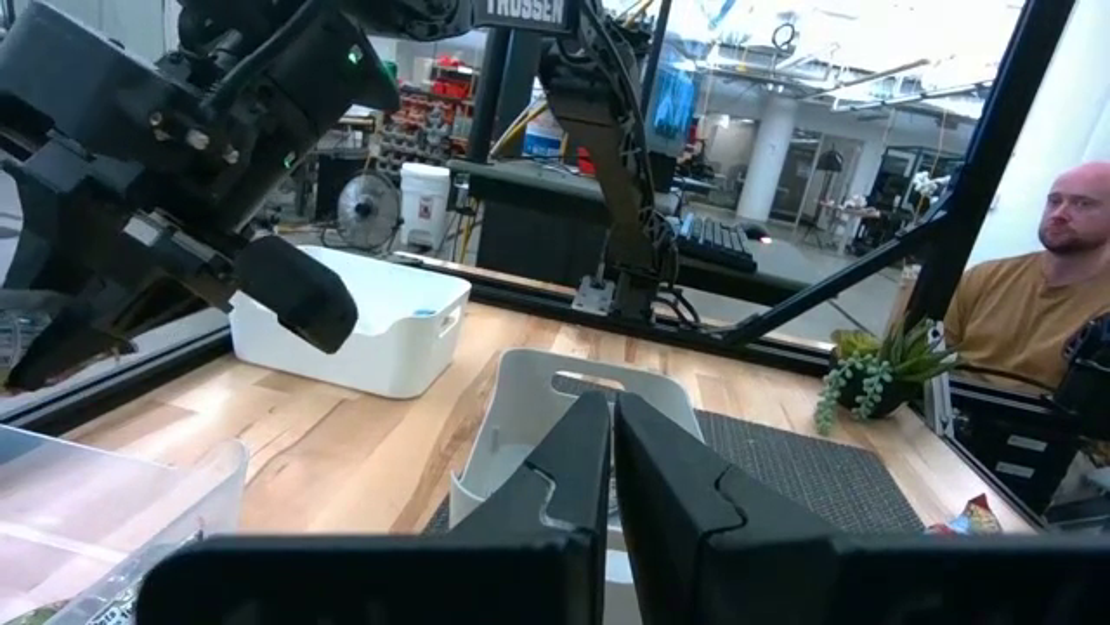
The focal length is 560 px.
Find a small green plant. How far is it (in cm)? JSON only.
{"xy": [907, 358], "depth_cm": 76.9}
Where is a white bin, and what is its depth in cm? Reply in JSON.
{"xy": [394, 355], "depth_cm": 58.3}
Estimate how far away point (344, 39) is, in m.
0.265
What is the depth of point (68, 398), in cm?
45.5
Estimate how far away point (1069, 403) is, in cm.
91.2
